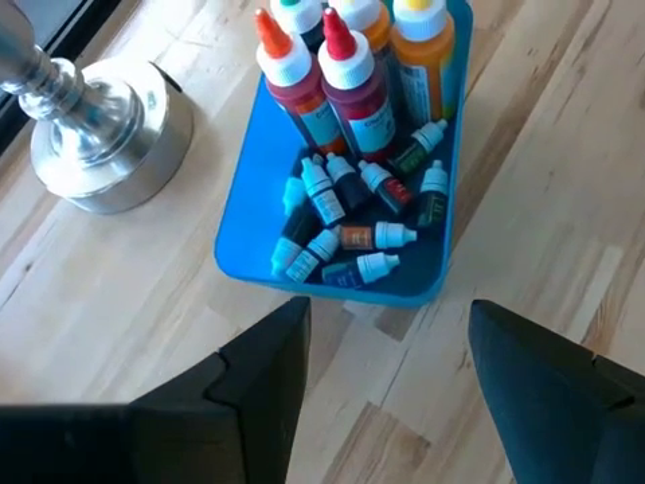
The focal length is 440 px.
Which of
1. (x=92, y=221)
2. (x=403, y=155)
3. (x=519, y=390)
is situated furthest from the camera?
(x=92, y=221)

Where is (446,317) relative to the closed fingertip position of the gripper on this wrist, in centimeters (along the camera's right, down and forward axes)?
(5.7, 2.6, 15.1)

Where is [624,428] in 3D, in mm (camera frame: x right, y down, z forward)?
(39, 24, 53)

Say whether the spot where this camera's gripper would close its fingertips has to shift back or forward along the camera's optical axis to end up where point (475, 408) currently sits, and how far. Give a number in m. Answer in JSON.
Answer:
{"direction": "forward", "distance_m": 0.131}

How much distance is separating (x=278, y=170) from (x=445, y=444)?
201mm

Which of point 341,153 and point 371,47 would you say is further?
point 341,153

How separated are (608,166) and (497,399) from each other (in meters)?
0.24

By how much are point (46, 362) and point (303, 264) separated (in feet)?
0.71

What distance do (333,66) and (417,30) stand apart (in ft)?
0.16

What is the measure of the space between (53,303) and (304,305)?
1.075 feet

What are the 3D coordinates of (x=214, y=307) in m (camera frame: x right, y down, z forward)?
(-0.075, 0.045, 0.310)

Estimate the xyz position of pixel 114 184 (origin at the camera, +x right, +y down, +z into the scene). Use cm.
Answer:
(-15.3, -4.2, 33.4)

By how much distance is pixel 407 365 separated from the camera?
0.846 ft

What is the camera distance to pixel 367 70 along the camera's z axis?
0.742ft

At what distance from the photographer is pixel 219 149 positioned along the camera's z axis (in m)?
0.35

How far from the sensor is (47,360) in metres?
0.34

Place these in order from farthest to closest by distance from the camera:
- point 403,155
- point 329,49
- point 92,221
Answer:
point 92,221 → point 403,155 → point 329,49

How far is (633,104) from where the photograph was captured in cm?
26.4

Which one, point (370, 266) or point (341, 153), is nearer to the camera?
point (370, 266)

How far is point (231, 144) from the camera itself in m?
0.35

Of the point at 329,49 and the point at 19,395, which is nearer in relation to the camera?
the point at 329,49

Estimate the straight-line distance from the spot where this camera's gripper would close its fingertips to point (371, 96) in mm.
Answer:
164

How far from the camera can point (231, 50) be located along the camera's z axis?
38.3 cm

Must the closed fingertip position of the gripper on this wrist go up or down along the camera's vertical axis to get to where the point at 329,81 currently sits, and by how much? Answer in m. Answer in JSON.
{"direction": "up", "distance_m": 0.105}

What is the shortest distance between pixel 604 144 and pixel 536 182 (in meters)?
0.05

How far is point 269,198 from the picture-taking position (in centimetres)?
29.6

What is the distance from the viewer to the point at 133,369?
31.3 centimetres
